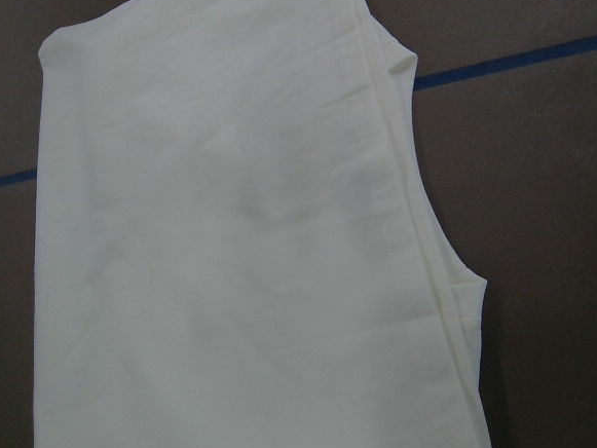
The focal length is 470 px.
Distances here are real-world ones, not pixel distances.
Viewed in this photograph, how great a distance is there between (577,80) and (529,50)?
37 millimetres

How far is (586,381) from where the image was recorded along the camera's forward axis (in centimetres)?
25.2

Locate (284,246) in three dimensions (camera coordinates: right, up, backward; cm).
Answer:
(-1.0, -1.5, -33.3)

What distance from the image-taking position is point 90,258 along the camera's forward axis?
15.26 inches

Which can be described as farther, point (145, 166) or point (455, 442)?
point (145, 166)

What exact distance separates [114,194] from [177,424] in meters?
0.191

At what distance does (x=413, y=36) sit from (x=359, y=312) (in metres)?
0.204

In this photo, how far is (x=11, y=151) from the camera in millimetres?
462

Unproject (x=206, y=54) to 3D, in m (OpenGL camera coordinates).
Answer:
(-0.080, 0.146, -0.409)

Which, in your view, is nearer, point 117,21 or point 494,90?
point 494,90

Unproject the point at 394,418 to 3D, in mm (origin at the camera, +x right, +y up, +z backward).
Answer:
(56, -114, -278)

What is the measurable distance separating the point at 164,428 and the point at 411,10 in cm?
34.7

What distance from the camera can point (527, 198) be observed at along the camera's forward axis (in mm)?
288

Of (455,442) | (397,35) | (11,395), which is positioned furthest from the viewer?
(11,395)

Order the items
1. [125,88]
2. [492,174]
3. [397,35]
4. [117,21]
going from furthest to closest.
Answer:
[117,21]
[125,88]
[397,35]
[492,174]

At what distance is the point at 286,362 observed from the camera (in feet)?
1.016

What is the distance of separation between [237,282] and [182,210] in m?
0.077

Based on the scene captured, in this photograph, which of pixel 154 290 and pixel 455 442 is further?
pixel 154 290

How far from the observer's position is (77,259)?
1.286ft

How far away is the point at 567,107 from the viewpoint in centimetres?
29.4

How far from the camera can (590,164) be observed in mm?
281

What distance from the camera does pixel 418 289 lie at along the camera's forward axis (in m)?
0.291

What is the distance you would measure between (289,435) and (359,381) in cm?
5.5
